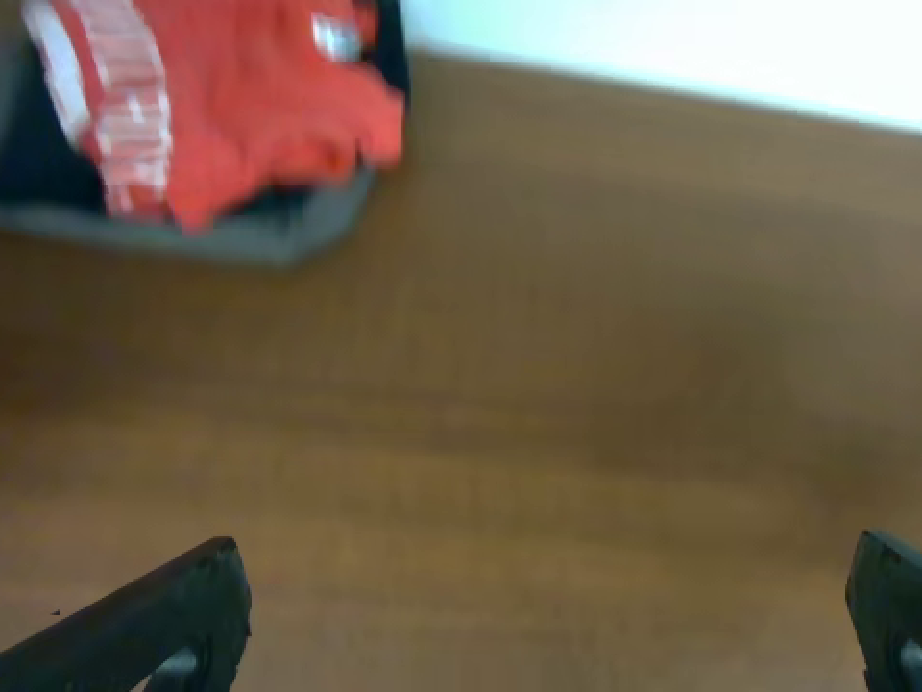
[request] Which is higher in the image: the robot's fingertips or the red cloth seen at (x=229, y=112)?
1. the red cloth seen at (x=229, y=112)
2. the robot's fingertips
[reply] 1. the red cloth seen at (x=229, y=112)
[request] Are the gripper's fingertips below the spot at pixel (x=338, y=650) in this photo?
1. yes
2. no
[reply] 2. no
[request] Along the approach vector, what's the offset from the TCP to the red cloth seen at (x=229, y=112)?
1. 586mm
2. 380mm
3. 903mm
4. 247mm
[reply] 2. 380mm
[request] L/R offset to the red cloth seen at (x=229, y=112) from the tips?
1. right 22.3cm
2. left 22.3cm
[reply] 2. left 22.3cm
